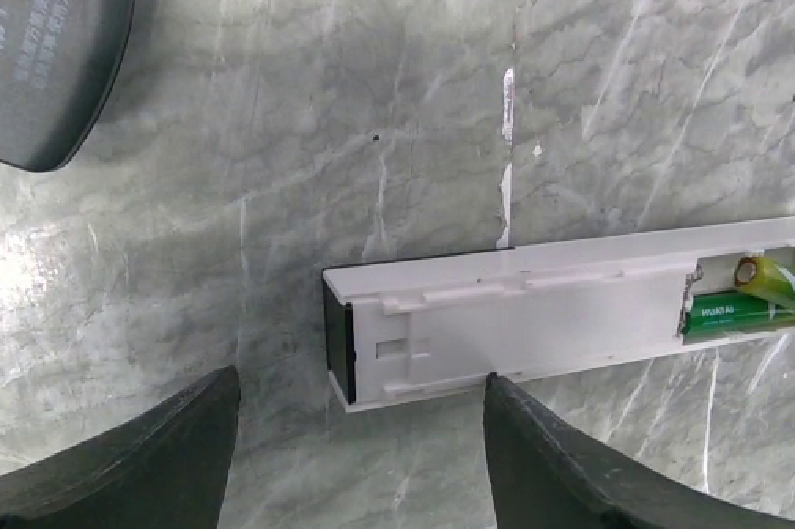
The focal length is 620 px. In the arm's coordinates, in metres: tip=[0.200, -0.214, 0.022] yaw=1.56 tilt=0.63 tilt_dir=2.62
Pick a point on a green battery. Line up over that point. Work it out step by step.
Green battery: at (786, 285)
Going straight down, the gripper lands at: (362, 385)
Error right in the picture: about 0.111 m
Error up in the picture: about 0.020 m
Picture right, in the arm's axes = (cos(yaw), sin(yaw)) = (cos(1.56), sin(1.56)) = (0.011, 1.000)
Picture up, in the arm's axes = (-sin(yaw), cos(yaw)) = (-1.000, 0.011)
Move = error right * picture right + error up * picture up = 0.111 * (0.011, 1.000) + 0.020 * (-1.000, 0.011) = (-0.019, 0.111) m
Target = tip + move = (0.200, -0.214) + (-0.019, 0.111) = (0.181, -0.103) m
Length of the move = sqrt((-0.019)^2 + 0.111^2) = 0.113 m
Lined up before the move (within 0.02 m)? 0.113 >= 0.02, so no
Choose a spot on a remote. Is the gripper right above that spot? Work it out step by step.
Remote: at (8, 21)
Going straight down, the gripper lands at: (362, 385)
Error right in the picture: about -0.060 m
Error up in the picture: about 0.077 m
Picture right, in the arm's axes = (cos(yaw), sin(yaw)) = (cos(1.56), sin(1.56)) = (0.011, 1.000)
Picture up, in the arm's axes = (-sin(yaw), cos(yaw)) = (-1.000, 0.011)
Move = error right * picture right + error up * picture up = -0.060 * (0.011, 1.000) + 0.077 * (-1.000, 0.011) = (-0.078, -0.059) m
Target = tip + move = (0.200, -0.214) + (-0.078, -0.059) = (0.122, -0.273) m
Length of the move = sqrt((-0.078)^2 + (-0.059)^2) = 0.098 m
Lined up (within 0.02 m)? 0.098 >= 0.02, so no
